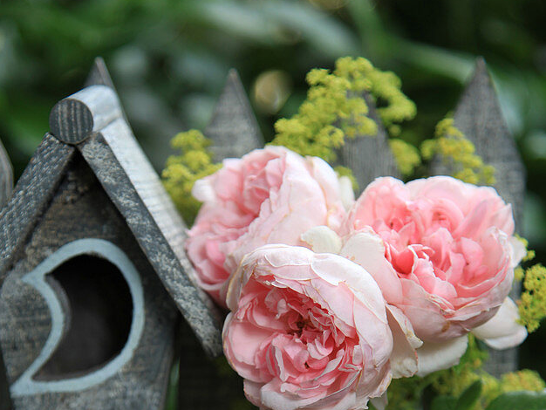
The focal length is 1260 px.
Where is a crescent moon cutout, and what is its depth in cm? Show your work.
Position in the image: (60, 317)
Opposite edges: (52, 391), (106, 241)
Apparent span = sqrt((106 - 52)**2 + (391 - 241)**2) = 159 px
Real span ~ 6.2 cm
Distance = focal length * real span / apparent span = 1260 * 6.2 / 159 = 49.1 cm
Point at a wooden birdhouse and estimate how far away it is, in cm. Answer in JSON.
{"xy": [84, 316], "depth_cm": 51.1}
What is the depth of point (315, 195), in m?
0.455
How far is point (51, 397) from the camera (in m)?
0.496
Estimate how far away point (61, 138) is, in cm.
46.7
